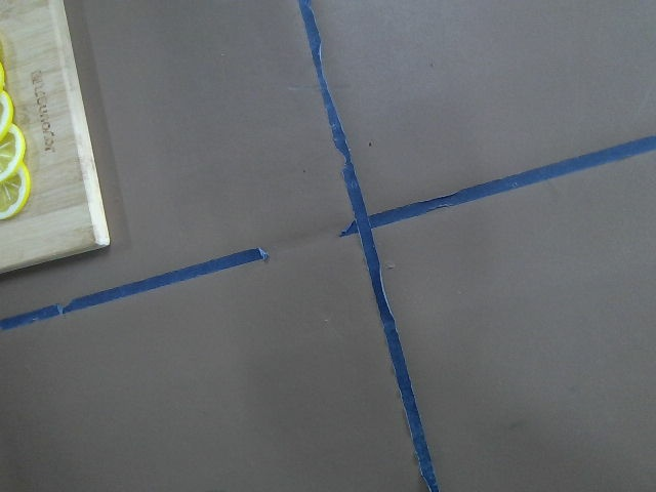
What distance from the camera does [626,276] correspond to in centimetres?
33.2

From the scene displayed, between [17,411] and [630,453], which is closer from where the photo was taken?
[630,453]

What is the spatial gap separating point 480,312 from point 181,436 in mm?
258

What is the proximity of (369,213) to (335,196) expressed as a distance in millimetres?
30

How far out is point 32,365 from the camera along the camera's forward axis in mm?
412

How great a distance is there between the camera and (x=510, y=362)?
345 millimetres

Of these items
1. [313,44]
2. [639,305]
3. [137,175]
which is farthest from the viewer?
[137,175]

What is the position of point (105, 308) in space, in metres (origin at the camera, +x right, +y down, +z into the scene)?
(-0.189, 0.054, 0.400)

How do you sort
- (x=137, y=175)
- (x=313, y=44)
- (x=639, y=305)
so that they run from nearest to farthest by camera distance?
(x=639, y=305) → (x=313, y=44) → (x=137, y=175)

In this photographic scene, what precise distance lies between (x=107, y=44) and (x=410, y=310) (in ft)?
1.098

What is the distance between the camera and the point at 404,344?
0.358 metres

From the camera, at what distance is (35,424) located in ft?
1.350

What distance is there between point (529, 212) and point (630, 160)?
7.7 centimetres

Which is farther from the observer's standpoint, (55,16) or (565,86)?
(55,16)

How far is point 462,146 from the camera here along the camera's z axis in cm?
35.1

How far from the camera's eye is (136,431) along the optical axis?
0.395 metres

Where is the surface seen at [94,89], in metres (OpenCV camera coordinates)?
(-0.199, -0.131, 0.402)

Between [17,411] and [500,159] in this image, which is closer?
[500,159]

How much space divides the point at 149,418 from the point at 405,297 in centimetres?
23.4

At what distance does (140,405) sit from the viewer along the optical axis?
1.294 ft

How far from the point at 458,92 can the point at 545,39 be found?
71 millimetres

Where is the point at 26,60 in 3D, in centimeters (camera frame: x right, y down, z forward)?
(-25.4, -15.4, 39.5)

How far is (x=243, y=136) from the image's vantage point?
0.380 meters
